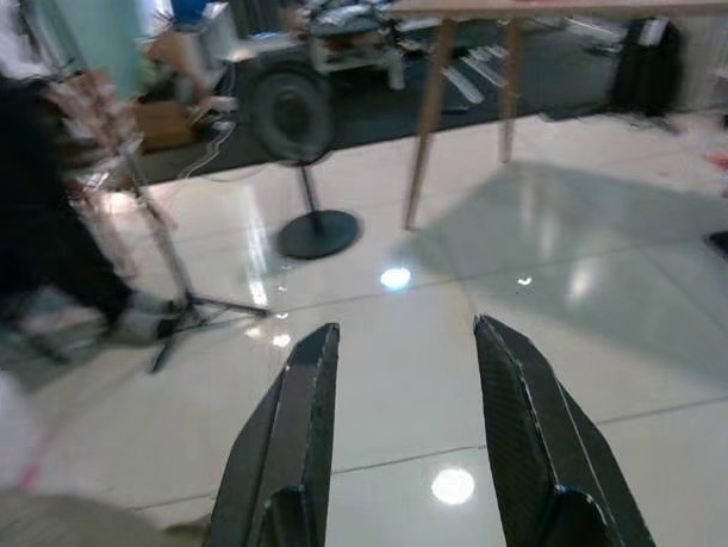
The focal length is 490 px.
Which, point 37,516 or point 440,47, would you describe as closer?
point 37,516

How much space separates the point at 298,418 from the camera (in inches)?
2.97

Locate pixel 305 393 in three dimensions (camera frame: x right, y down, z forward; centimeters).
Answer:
(-1.0, 2.0, 8.1)

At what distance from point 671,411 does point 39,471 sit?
1164mm

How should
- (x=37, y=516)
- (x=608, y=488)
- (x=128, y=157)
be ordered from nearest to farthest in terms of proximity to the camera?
(x=608, y=488)
(x=37, y=516)
(x=128, y=157)

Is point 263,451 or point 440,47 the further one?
point 440,47

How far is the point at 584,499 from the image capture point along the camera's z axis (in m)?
0.067

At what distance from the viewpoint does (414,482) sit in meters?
0.876

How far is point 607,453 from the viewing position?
7.6 centimetres

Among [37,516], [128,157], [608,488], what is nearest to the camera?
[608,488]

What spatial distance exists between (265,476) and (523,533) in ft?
0.148

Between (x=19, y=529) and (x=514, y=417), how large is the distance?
726 mm

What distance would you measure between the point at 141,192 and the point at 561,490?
1.146 m

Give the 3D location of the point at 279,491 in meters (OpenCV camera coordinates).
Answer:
(-0.012, 0.030, 0.066)

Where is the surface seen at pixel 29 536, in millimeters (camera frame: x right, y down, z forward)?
(-395, 311, 573)

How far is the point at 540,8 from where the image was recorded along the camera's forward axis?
3.092ft

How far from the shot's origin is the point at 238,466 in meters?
0.074

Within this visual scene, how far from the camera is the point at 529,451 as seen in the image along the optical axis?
0.242 feet

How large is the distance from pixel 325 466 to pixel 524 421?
1.32 inches

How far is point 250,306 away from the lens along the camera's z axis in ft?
4.200

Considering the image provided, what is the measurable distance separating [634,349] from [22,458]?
1194mm

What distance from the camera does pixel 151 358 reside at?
122.4 cm

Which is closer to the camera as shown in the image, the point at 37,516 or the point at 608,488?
the point at 608,488
